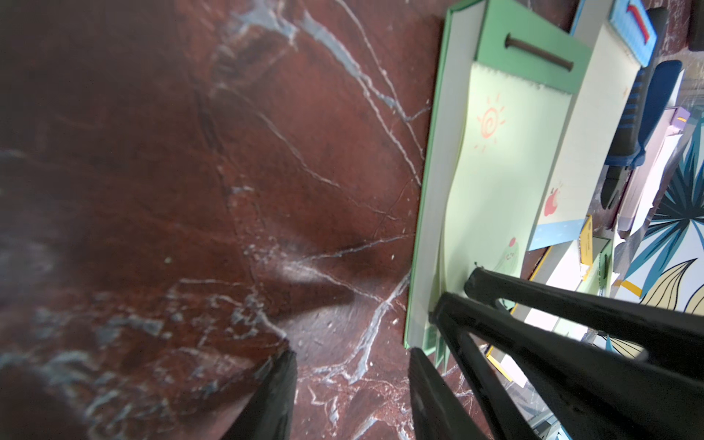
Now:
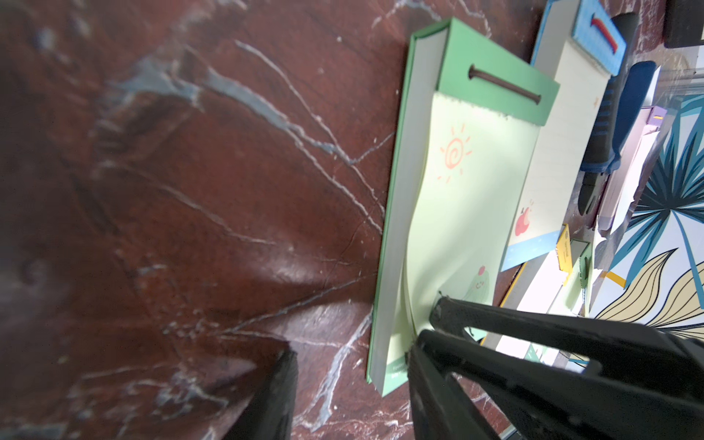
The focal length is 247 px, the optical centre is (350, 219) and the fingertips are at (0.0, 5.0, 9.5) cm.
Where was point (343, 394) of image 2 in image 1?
[379, 351]
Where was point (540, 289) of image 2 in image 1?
[562, 279]
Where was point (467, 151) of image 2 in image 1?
[501, 121]
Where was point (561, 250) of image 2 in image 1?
[584, 241]
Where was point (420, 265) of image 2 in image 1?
[457, 231]
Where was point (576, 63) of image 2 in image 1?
[610, 49]
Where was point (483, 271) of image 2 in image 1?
[514, 243]
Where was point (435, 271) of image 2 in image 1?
[470, 239]
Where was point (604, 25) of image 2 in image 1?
[638, 12]
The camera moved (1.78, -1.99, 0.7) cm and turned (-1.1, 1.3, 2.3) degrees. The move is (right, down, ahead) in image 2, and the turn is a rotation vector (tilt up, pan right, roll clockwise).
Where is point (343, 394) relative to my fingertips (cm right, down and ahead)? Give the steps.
Match in image 1: (379, 351)
Lens distortion: small
Corrected for the turn = (379, 351) rotated by (1.1, -1.3, -2.3) degrees = (378, 343)
Parallax in y = 343 - 394 = -51 px
Pixels from centre = 343 - 219 = 124 px
Depth = (focal length * move down - pixels from centre * move ahead) / parallax = (247 * (-1.99) - 124 * 0.7) / (-51) = (-491.53 - 86.8) / (-51) = -578.33 / (-51) = 11.3 cm
Right of the camera ~ -0.3 cm
Down from the camera ~ 7.5 cm
From the fingertips = (right, down, depth) - fingertips = (-0.3, 7.5, 11.3) - (0.0, 5.0, 9.5) = (-0.3, 2.5, 1.8) cm
Would the fingertips close on that exact spot? no
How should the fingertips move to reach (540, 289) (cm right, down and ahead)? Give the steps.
Match in image 1: (562, 279)
Lens distortion: small
Corrected for the turn = (562, 279) rotated by (1.1, -1.3, -2.3) degrees = (554, 265)
Parallax in y = 265 - 289 = -24 px
Pixels from centre = 265 - 219 = 46 px
Depth = (focal length * move down - pixels from centre * move ahead) / parallax = (247 * (-1.99) - 46 * 0.7) / (-24) = (-491.53 - 32.2) / (-24) = -523.73 / (-24) = 21.8 cm
Right of the camera ~ 16.8 cm
Down from the camera ~ 5.8 cm
From the fingertips = (right, down, depth) - fingertips = (16.8, 5.8, 21.8) - (0.0, 5.0, 9.5) = (16.8, 0.8, 12.3) cm
Would the fingertips close on that exact spot? no
